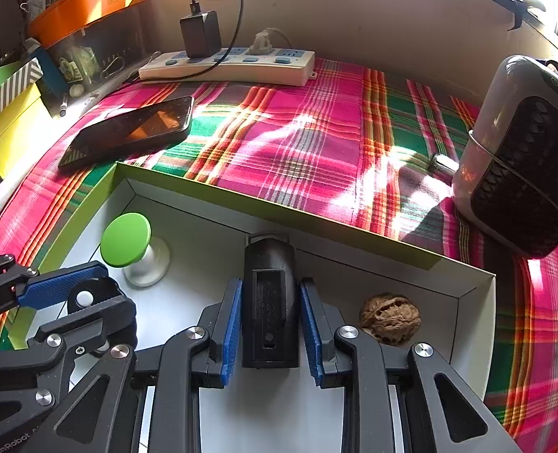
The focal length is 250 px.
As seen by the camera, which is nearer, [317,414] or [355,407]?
[355,407]

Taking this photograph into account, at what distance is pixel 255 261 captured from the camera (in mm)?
119

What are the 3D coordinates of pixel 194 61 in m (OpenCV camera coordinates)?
(-0.111, -0.221, 0.271)

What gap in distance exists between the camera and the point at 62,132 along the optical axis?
10.17 inches

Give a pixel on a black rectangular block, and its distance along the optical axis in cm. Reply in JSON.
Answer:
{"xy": [270, 307], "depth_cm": 10.7}

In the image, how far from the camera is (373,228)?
6.07 inches

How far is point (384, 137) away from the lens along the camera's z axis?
0.210 m

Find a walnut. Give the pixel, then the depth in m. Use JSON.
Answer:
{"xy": [390, 318], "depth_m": 0.097}

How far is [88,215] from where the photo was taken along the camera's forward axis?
0.131 metres

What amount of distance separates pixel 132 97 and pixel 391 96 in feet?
1.154

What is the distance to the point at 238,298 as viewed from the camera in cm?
10.3

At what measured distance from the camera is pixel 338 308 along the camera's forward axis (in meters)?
0.125

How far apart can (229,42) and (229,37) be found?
0.036ft

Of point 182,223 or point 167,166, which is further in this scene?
point 167,166

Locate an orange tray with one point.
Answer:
[83,9]

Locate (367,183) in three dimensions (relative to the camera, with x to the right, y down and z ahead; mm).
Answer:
(65, -31, 175)

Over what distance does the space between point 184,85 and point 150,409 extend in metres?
0.349

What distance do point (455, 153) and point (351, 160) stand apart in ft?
0.412

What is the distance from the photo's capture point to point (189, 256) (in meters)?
0.143

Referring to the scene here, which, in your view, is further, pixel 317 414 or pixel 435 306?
pixel 435 306
